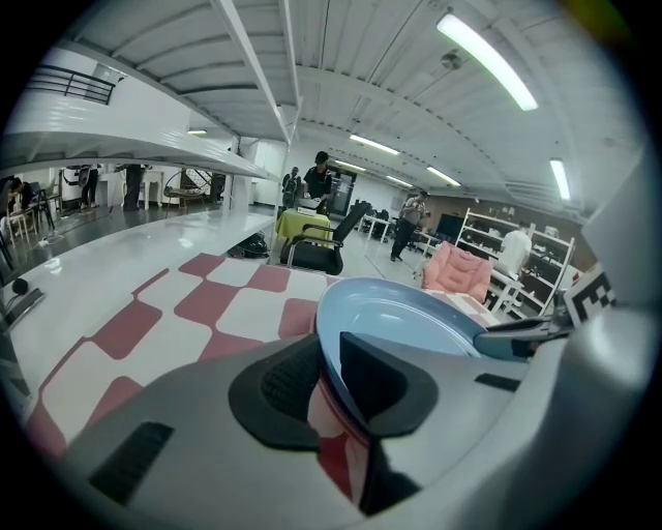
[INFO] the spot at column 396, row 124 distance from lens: 97.7 in
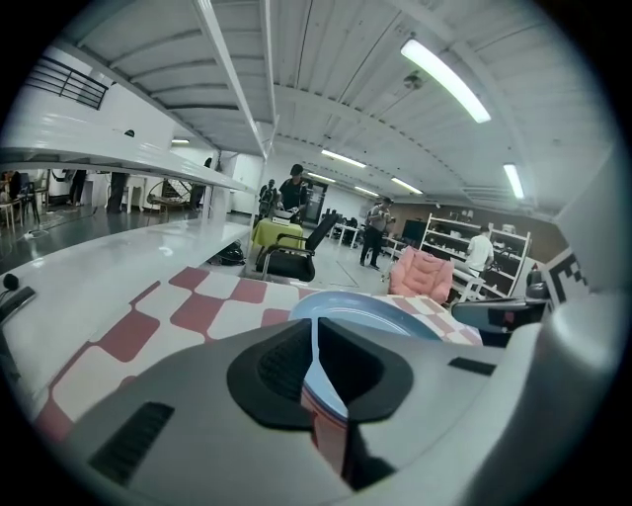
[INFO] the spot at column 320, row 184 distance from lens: 208.2 in
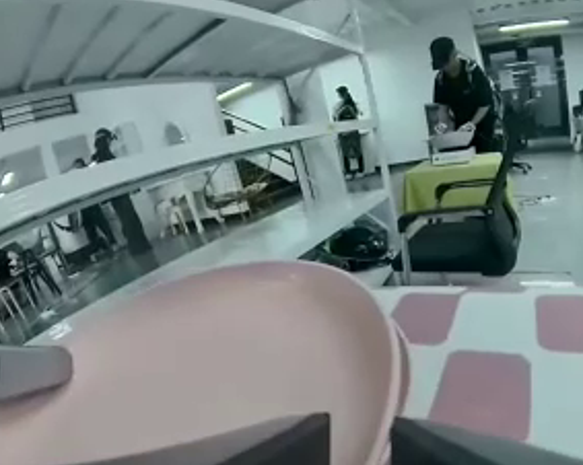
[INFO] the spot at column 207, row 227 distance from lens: 168.1 in
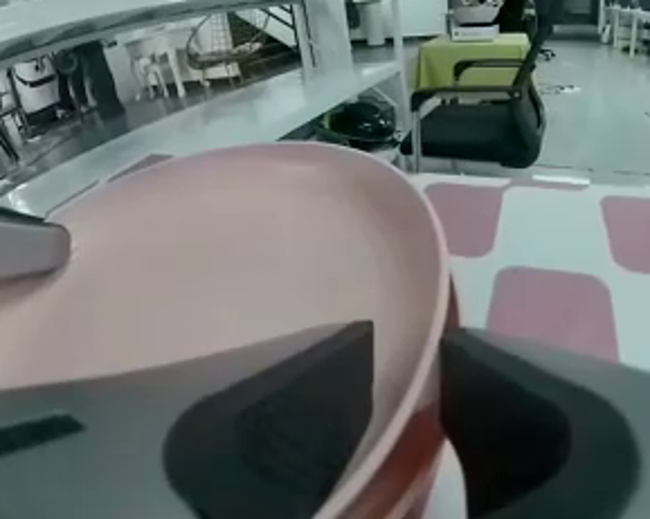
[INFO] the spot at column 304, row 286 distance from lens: 7.0 in
